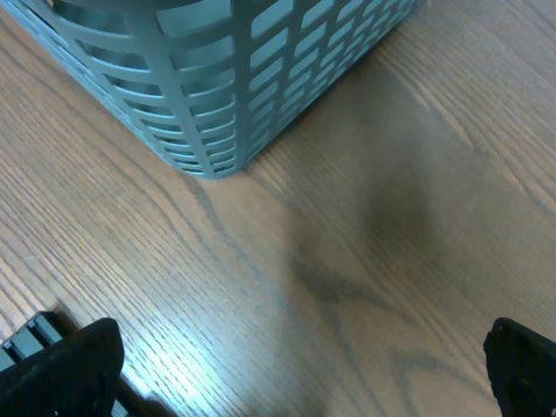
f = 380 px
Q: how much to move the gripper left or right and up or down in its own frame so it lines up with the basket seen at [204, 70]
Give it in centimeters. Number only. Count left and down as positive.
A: (+4.1, -5.5)
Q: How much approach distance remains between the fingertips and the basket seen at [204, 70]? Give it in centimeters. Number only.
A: 9.7
